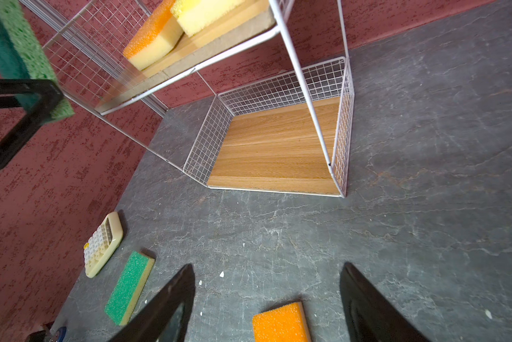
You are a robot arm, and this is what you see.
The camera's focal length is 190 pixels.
Question: The orange sponge seen at 278,325: how far above or below the gripper axis, as the wrist camera sees it? I need it in cm.
Answer: down: 18.7 cm

Question: What's the remaining forward stroke to the orange sponge seen at 278,325? I need it in cm.
Answer: 6.8 cm

Question: How far away from the fingertips is the wooden board seen at 270,156? I need it in cm.
Answer: 29.9 cm

